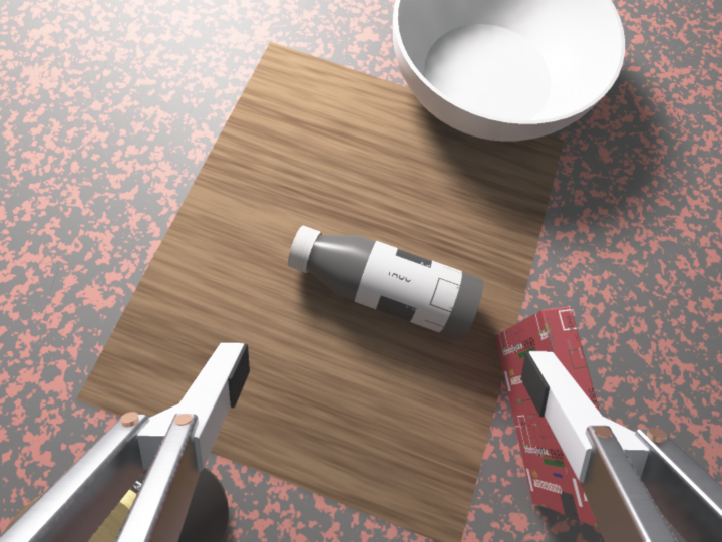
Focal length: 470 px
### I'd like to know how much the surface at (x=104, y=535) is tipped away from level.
0 deg.

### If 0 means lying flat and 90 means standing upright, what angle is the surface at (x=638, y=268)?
0 deg.

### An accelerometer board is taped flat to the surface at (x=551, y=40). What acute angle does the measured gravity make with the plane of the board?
50 deg.

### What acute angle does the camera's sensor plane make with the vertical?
72 deg.

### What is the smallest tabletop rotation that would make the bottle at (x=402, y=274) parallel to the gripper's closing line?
18 deg.

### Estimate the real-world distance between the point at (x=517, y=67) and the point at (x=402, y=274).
23.0 cm.

